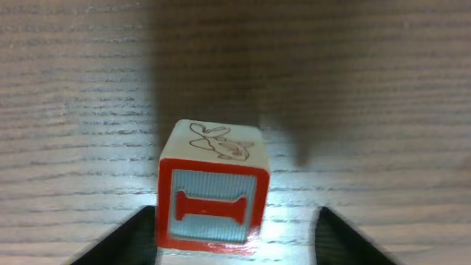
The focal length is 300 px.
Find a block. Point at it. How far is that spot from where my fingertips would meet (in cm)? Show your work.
Where the fingertips would meet: pixel (231, 221), depth ≈ 9.5 cm
Block: pixel (214, 162), depth ≈ 7.8 cm
Forward = object depth − fingertip depth = 7.8 − 9.5 = -1.7 cm
Right of the fingertips ≈ -0.4 cm
Down from the fingertips ≈ -2.2 cm
Total distance = √(forward² + right² + down²) = √((-1.7)² + (-0.4)² + (-2.2)²) = 2.8 cm
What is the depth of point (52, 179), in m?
0.11
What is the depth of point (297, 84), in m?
0.10
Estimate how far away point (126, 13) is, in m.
0.09
